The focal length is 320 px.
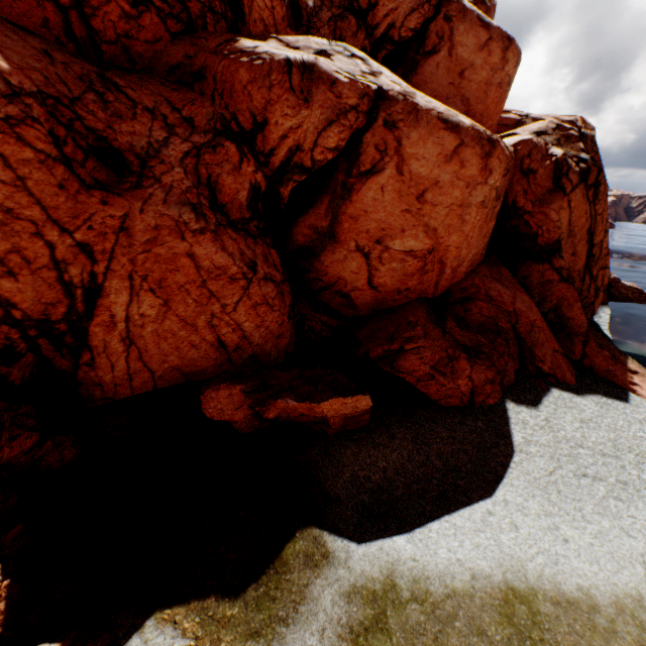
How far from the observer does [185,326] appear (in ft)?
42.3

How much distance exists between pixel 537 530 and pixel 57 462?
15333 millimetres

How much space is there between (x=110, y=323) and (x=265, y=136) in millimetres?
9665

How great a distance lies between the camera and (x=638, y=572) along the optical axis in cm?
969

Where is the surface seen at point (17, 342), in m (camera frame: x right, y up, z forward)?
(-9.45, -0.61, 9.99)

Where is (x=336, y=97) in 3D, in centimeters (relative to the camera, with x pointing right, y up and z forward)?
(59, 969, 1388)

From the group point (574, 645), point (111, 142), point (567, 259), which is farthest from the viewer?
point (567, 259)

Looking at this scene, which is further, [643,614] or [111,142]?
[111,142]

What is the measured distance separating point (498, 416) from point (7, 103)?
1992cm

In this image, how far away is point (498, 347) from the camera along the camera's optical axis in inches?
623

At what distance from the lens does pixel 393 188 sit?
16078 millimetres

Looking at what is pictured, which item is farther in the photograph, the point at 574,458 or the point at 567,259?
the point at 567,259

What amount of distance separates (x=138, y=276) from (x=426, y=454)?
12.7m

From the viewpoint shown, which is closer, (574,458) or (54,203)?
(54,203)

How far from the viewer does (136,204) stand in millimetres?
11453

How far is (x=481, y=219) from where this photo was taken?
17438mm

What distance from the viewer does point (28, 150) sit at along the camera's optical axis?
9133 millimetres

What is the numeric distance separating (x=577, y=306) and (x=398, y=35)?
2205cm

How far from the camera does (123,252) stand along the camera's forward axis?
11.4 meters

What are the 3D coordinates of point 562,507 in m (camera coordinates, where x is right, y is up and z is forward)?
(8.40, -6.46, 11.32)

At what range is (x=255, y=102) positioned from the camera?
13086 mm

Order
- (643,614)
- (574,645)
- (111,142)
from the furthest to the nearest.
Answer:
(111,142)
(643,614)
(574,645)

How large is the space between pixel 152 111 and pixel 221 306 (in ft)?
25.5
